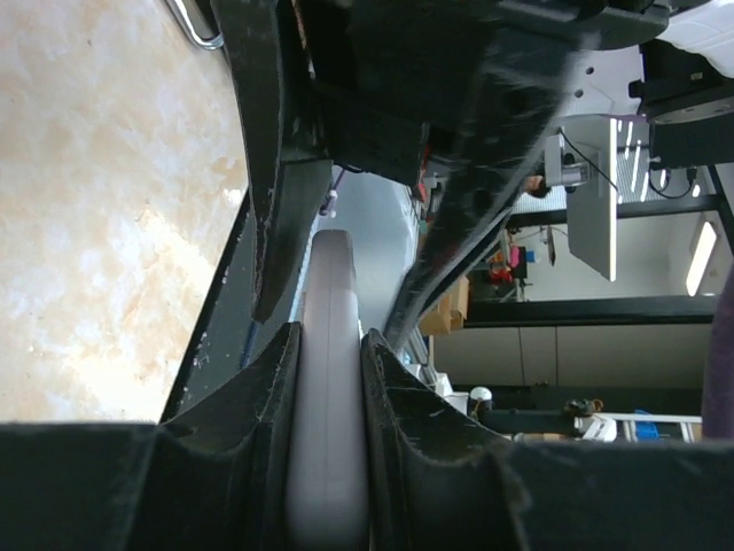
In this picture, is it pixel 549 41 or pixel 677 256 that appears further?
pixel 677 256

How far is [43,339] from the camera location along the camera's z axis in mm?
256

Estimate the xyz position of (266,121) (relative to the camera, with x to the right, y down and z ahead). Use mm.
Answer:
(-32, -48, 153)

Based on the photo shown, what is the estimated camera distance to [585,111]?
0.457 m

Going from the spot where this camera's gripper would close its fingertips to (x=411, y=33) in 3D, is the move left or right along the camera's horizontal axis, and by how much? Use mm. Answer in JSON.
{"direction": "right", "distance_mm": 23}

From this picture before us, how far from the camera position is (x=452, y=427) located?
78 millimetres

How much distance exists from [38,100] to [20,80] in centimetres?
1.3

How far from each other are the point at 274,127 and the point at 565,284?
16.907 ft

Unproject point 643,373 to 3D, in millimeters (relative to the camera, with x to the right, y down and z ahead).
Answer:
(2342, 834, 4376)

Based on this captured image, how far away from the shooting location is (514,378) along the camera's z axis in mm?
4689

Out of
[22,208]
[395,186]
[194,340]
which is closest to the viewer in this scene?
[22,208]

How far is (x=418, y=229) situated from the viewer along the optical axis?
1201mm

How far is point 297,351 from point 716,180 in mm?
5713

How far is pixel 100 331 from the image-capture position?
293 millimetres

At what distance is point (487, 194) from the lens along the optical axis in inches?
5.72

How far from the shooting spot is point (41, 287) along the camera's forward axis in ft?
0.841

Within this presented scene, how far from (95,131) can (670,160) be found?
40.04 inches

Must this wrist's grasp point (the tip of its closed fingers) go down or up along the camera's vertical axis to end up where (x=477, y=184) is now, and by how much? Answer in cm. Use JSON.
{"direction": "up", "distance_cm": 4.5}

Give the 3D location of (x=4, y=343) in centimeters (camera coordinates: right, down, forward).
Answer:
(-18.3, 3.4, 23.4)

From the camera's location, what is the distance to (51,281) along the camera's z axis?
0.858 ft

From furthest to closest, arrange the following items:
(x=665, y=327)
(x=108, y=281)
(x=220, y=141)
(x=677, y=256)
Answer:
(x=677, y=256) → (x=665, y=327) → (x=220, y=141) → (x=108, y=281)

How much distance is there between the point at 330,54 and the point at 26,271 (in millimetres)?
202

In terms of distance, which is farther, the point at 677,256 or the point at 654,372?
the point at 677,256

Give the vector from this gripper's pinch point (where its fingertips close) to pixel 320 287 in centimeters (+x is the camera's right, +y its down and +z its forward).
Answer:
(-0.3, -1.6, 0.3)

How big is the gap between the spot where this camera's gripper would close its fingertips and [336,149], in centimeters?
9.0

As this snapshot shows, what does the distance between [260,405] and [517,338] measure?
4.742 m
